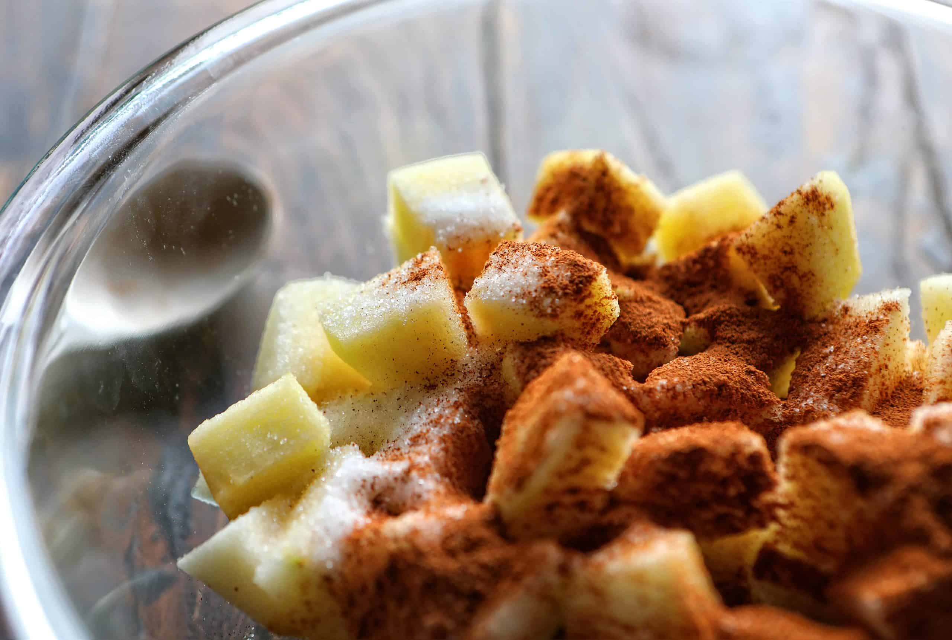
Give your best guess for how wide the diced apple chunk at (561, 450) is. Measure in mm. A rough figure will do. 14
Distance of the diced apple chunk at (561, 450) from the lens (mm)? A rough figure will do. 138
